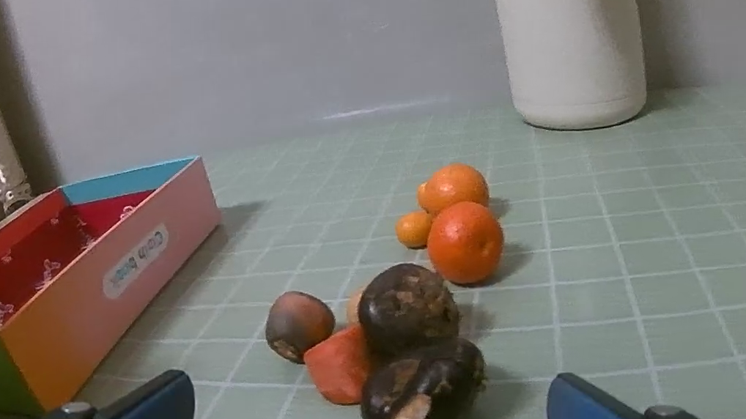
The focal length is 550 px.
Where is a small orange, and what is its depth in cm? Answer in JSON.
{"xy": [465, 244], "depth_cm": 26.0}
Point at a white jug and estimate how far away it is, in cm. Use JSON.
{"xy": [567, 9], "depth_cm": 39.3}
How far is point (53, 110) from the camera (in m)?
0.750
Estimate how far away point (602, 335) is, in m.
0.214
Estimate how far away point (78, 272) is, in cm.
27.2
